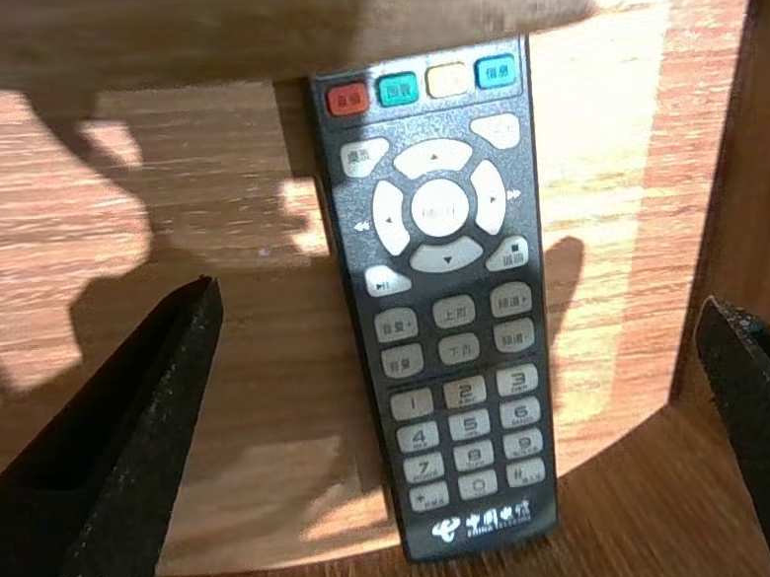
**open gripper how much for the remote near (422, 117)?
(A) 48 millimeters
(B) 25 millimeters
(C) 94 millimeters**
(A)

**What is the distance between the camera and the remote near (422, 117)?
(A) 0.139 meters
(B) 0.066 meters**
(A)

